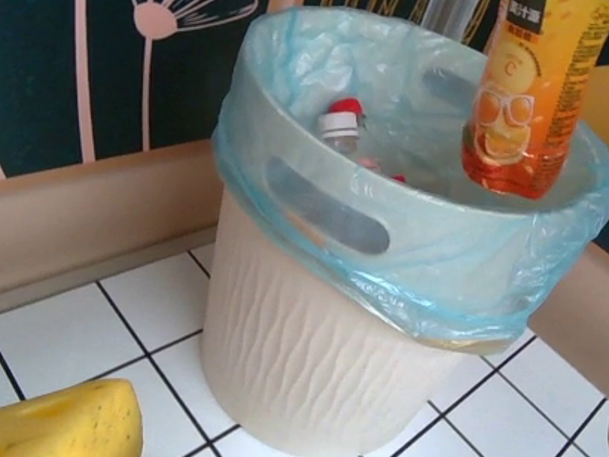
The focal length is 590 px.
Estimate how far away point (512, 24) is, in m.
0.303
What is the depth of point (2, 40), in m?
0.412
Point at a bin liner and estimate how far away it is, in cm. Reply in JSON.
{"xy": [450, 259], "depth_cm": 33.8}
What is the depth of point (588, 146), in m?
0.421
